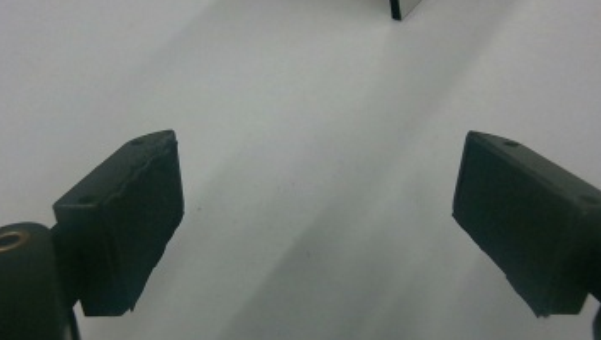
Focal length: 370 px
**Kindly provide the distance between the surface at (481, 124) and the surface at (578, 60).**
54 millimetres.

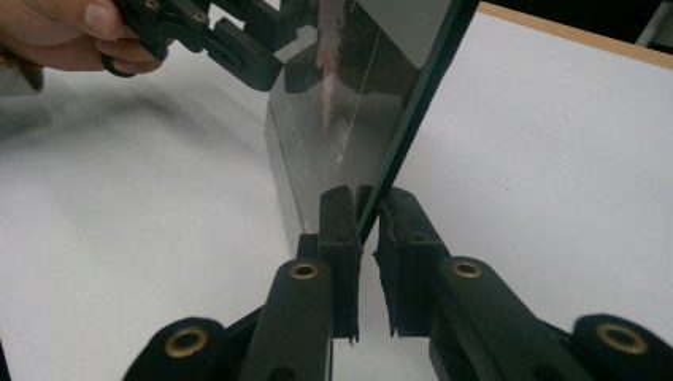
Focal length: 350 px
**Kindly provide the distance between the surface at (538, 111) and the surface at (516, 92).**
29 millimetres.

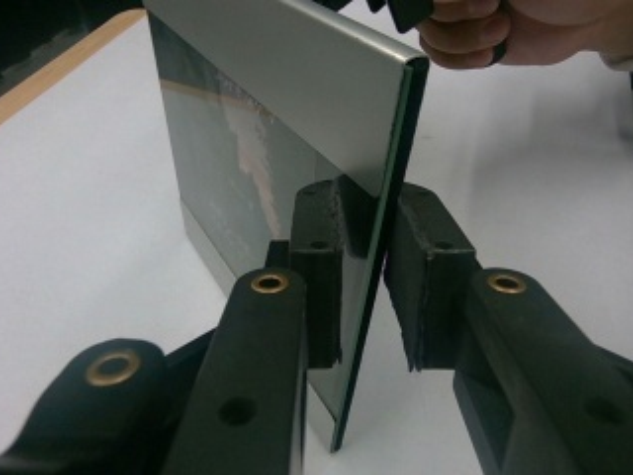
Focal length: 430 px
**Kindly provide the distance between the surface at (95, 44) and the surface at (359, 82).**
526 millimetres.

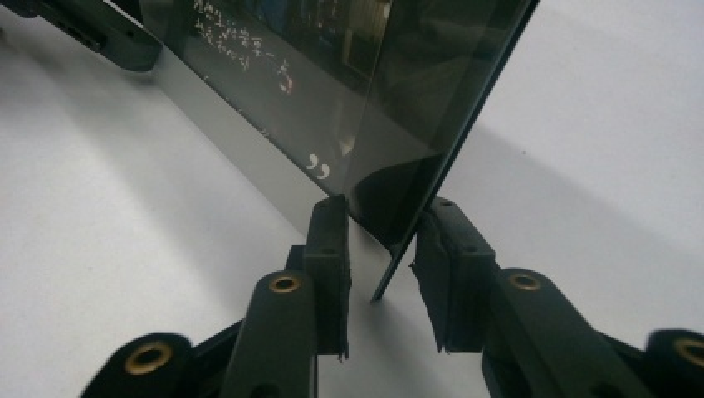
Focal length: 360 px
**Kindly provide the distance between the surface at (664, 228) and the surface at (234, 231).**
173 millimetres.

